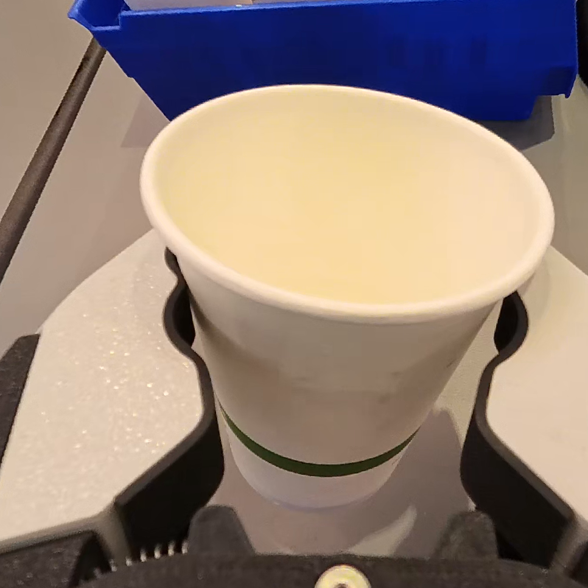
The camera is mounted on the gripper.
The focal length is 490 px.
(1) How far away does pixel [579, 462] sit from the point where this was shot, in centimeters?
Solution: 6.5cm
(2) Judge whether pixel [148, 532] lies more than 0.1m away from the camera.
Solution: No
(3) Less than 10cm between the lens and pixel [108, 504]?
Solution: Yes
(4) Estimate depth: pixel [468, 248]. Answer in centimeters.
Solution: 12.5cm
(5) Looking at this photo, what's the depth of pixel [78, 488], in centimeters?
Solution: 6.9cm
